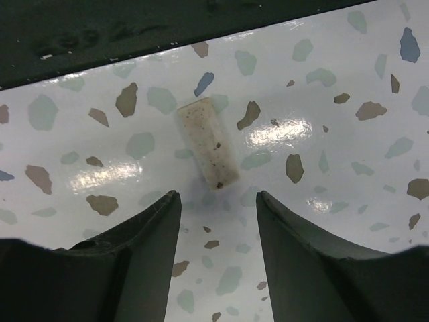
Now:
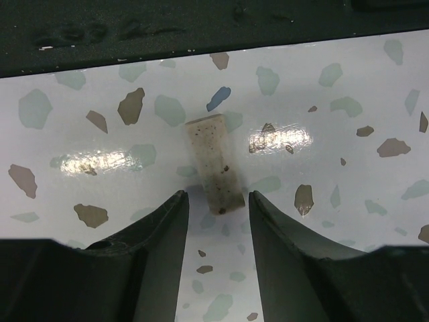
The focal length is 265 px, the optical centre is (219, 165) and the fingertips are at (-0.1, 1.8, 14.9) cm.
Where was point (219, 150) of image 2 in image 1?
[210, 129]
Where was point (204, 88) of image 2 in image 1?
[189, 76]
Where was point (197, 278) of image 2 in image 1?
[205, 254]
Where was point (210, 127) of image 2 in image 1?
[199, 109]
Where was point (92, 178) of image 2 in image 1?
[100, 169]
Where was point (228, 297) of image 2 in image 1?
[237, 269]
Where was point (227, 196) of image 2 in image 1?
[222, 171]
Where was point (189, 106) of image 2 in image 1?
[178, 94]
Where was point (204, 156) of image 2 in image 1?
[197, 136]
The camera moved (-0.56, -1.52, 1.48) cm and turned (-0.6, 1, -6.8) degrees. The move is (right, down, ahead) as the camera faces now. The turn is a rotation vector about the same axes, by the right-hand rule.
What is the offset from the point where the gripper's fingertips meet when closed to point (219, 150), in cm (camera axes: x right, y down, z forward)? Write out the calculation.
Same point in image 1: (210, 129)
Lens distortion: small
With the camera's turn undone = (210, 129) rotated by (0.6, -1, 6.8) degrees = (210, 125)
Parallax in y = 125 - 150 = -25 px
Pixels from centre = 125 - 165 = -40 px
Depth = (focal length · move down - pixels from centre · move ahead) / parallax = (265 · (-1.52) - (-40) · 1.48) / (-25) = (-402.8 - (-59.2)) / (-25) = -343.6 / (-25) = 13.7 cm
Right of the camera = (x - centre x) · depth / focal length = (219 - 219) · 13.7 / 265 = 0.0 cm
Down from the camera = (y - centre y) · depth / focal length = (150 - 165) · 13.7 / 265 = -0.8 cm
Offset = (right, down, depth) - fingertips = (0.0, -0.8, 13.7) - (-0.1, 1.8, 14.9) = (0.1, -2.6, -1.2) cm
Is that point where the fingertips would close? no
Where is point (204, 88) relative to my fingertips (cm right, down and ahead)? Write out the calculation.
Same point in image 1: (189, 76)
Lens distortion: small
With the camera's turn undone = (189, 76) rotated by (0.6, -1, 6.8) degrees = (195, 70)
Parallax in y = 70 - 88 = -18 px
Pixels from centre = 70 - 165 = -95 px
Depth = (focal length · move down - pixels from centre · move ahead) / parallax = (265 · (-1.52) - (-95) · 1.48) / (-18) = (-402.8 - (-140.6)) / (-18) = -262.2 / (-18) = 14.6 cm
Right of the camera = (x - centre x) · depth / focal length = (204 - 219) · 14.6 / 265 = -0.8 cm
Down from the camera = (y - centre y) · depth / focal length = (88 - 165) · 14.6 / 265 = -4.2 cm
Offset = (right, down, depth) - fingertips = (-0.8, -4.2, 14.6) - (-0.1, 1.8, 14.9) = (-0.7, -6.0, -0.3) cm
Is that point where the fingertips would close? no
